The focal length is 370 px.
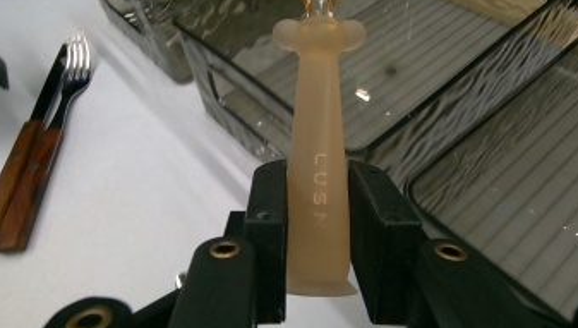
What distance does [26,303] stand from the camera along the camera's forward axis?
0.20 metres

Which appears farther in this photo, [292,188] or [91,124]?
[91,124]

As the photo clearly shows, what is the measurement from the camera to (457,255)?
70 millimetres

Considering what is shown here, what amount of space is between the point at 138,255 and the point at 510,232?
0.21 meters

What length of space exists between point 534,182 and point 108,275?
0.25 metres

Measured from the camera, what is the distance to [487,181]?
226 mm

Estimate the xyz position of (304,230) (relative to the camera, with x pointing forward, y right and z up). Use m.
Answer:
(0.089, 0.004, -0.016)

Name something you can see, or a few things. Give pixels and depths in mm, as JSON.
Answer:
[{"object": "tan utensil", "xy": [319, 155], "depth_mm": 100}]

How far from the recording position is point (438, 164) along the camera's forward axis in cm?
14.6

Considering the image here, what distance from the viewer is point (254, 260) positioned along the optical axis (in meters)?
0.07

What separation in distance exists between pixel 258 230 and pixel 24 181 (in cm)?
24.2

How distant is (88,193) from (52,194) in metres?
0.03

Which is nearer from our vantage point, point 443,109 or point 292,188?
point 292,188

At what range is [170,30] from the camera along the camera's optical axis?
0.872ft

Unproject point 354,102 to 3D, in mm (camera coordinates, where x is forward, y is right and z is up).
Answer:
(276, 48, 46)

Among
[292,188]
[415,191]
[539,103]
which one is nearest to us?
[292,188]

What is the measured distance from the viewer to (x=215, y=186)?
240mm

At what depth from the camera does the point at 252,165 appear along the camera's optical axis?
0.811ft
